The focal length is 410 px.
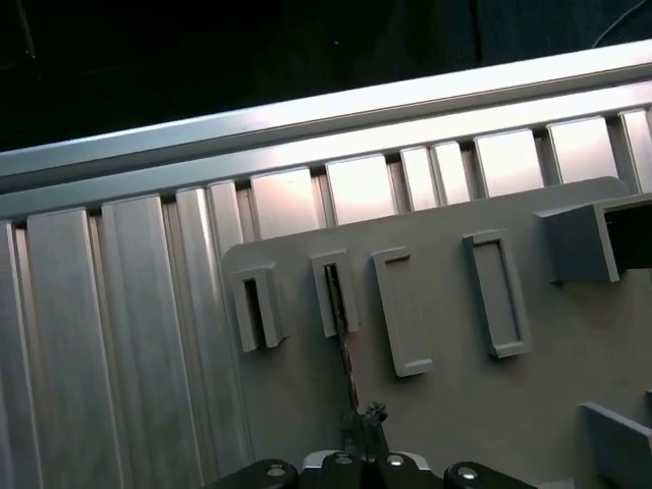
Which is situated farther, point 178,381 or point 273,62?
point 273,62

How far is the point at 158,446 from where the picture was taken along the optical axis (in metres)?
0.199

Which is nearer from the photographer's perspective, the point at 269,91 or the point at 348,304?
the point at 348,304

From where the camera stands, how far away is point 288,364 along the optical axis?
197 millimetres

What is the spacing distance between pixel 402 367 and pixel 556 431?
0.087 meters

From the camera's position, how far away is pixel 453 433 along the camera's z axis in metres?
0.196

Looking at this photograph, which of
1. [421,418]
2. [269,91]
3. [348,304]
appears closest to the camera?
[348,304]

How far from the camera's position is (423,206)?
206 mm

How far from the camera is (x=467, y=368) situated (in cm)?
19.7

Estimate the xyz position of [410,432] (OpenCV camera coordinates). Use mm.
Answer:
(42, 89, 196)

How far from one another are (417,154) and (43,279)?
0.661 feet

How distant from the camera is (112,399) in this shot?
200 millimetres

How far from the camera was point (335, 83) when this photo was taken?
3.348 ft

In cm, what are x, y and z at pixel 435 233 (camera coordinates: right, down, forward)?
(5.5, -0.8, 20.0)

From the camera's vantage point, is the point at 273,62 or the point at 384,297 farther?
the point at 273,62

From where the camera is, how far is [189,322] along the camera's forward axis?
0.202 metres

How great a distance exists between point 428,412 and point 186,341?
0.408 feet

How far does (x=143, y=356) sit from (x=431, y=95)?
19.8 cm

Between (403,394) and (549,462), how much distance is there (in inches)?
3.12

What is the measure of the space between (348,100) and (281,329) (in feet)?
0.395

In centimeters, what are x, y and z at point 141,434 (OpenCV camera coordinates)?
(-9.1, 9.2, 19.9)

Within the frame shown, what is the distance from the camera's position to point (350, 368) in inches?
7.57

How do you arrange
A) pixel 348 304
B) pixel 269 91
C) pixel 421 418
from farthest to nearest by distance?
pixel 269 91 → pixel 421 418 → pixel 348 304
